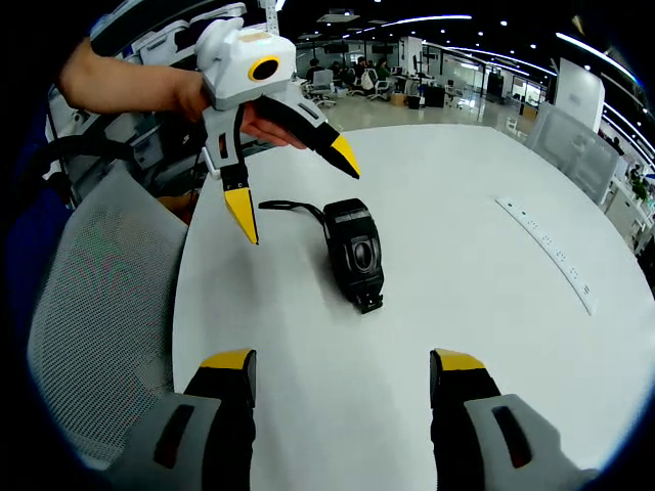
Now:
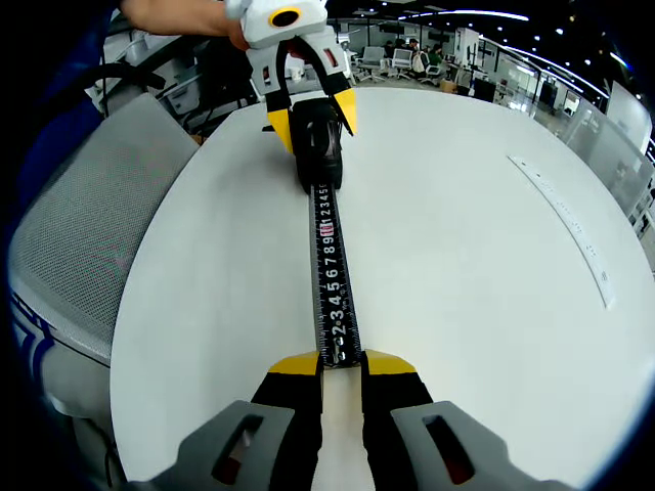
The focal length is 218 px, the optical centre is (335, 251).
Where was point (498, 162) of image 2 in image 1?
[490, 208]
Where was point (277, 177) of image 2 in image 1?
[306, 278]
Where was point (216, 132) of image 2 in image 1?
[199, 204]
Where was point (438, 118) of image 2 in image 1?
[425, 165]
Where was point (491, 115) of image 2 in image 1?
[465, 141]
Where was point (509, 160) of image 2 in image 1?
[497, 201]
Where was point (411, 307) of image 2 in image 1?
hidden
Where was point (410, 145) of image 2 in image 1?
[417, 214]
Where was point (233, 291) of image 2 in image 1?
[319, 410]
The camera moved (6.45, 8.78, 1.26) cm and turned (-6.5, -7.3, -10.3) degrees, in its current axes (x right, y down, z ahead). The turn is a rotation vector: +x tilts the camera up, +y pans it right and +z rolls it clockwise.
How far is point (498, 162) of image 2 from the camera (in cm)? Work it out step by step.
Match in image 1: (490, 208)
Lens distortion: too large to triangulate
Estimated depth ≈ 25.4 cm
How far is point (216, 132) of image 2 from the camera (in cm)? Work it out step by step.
Match in image 1: (199, 204)
Lens distortion: too large to triangulate
Estimated depth ≈ 40.4 cm
